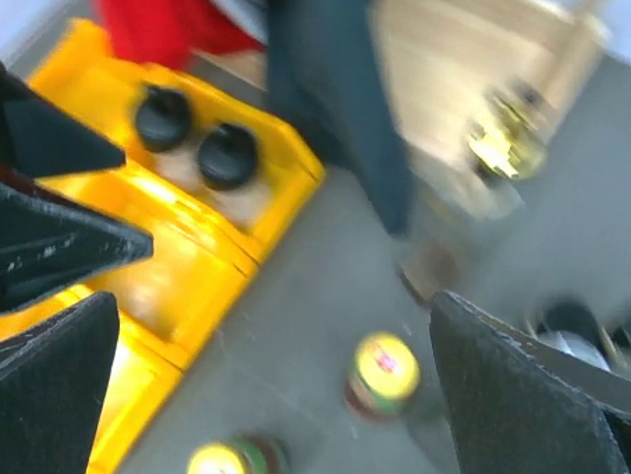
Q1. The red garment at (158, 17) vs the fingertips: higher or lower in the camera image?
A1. higher

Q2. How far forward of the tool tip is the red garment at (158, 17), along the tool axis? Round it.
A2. 0.29 m

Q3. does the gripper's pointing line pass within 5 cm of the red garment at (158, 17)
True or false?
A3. false

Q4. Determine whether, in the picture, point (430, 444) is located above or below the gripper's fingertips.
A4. below

